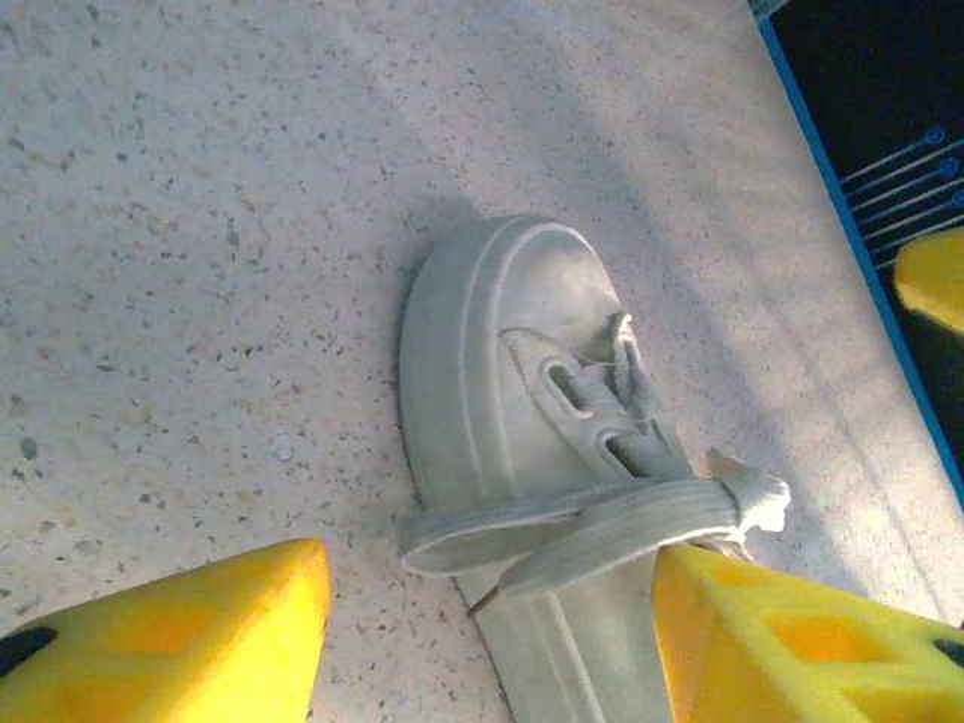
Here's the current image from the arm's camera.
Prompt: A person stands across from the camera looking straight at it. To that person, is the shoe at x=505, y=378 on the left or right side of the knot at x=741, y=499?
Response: Right.

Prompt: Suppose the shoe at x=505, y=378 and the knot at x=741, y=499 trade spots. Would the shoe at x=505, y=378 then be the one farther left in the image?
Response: No.

